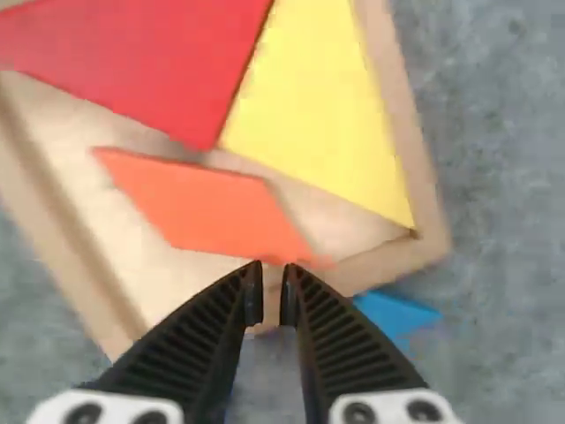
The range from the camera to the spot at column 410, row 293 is 15.5 centimeters.
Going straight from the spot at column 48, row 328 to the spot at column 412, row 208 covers 13.0 centimeters.
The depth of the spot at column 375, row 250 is 14.2 centimeters.
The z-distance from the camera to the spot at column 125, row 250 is 13.0 centimeters.
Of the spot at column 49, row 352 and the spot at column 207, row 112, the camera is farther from the spot at column 49, row 352.
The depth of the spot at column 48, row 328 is 13.6 centimeters.
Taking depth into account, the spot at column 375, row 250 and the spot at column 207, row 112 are 7.4 centimeters apart.
